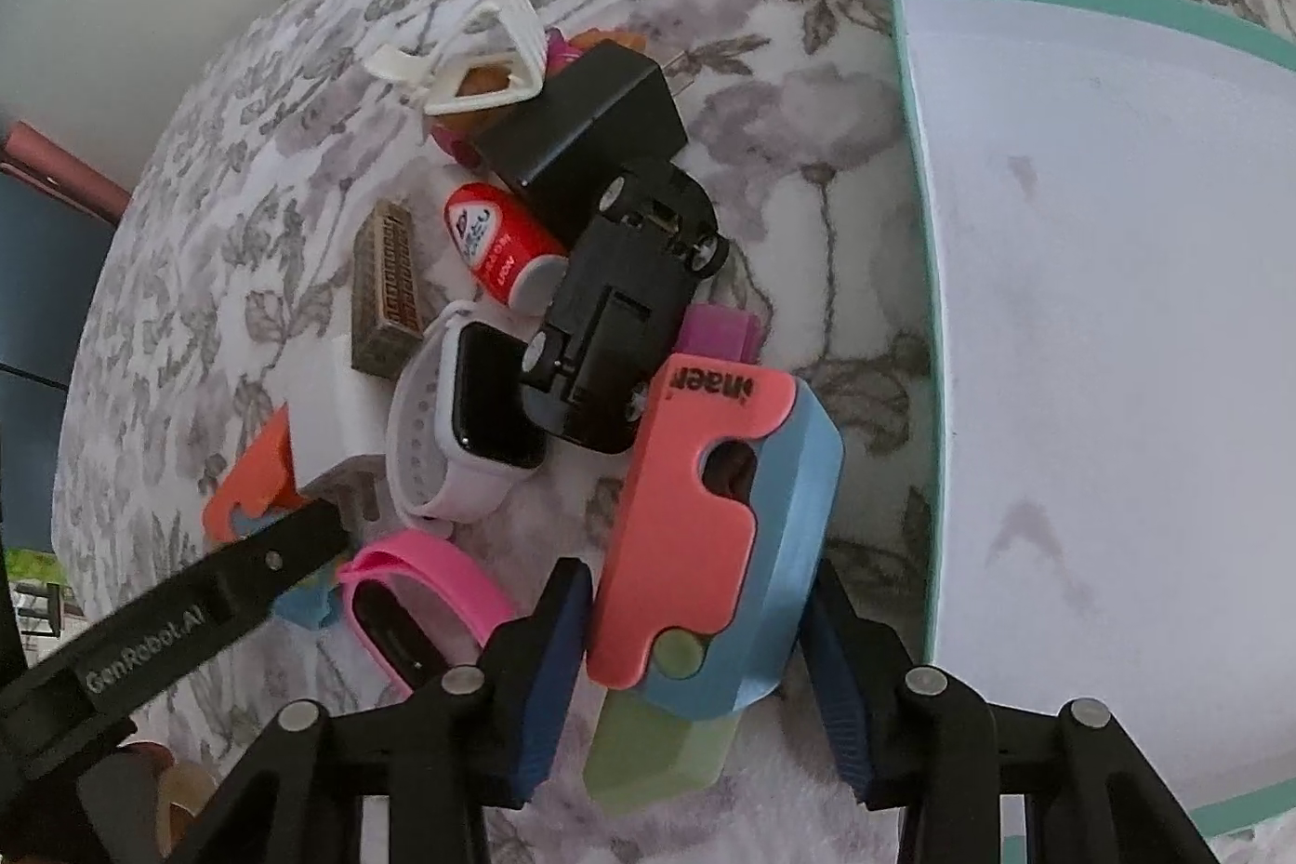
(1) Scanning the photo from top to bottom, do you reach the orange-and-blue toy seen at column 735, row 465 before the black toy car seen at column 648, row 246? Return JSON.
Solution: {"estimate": "no"}
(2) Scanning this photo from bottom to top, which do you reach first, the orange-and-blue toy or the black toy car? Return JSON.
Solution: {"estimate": "the orange-and-blue toy"}
